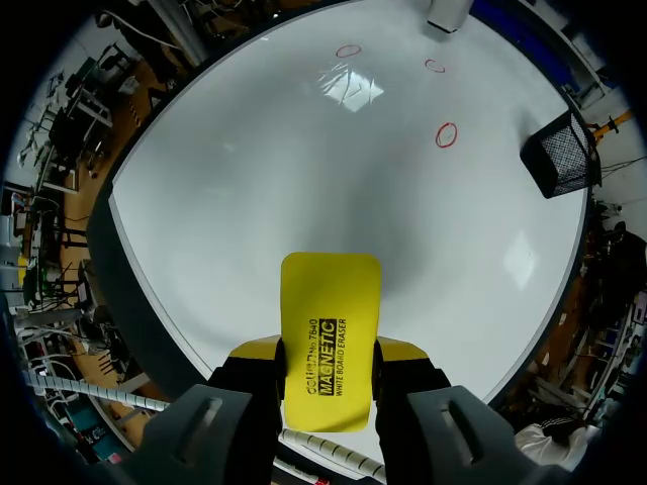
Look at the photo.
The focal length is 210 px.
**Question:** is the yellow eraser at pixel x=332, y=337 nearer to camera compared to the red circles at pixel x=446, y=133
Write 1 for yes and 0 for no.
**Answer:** 1

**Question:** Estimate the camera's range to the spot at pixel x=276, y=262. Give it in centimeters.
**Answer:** 17.4 centimeters

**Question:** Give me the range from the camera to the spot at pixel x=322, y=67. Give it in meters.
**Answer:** 0.183 meters

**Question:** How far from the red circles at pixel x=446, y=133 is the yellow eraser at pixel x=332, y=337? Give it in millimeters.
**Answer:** 213 millimeters

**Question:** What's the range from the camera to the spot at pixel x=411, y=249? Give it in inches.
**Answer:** 6.6 inches

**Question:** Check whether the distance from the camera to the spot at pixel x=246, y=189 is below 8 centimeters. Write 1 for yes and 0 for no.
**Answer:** 0

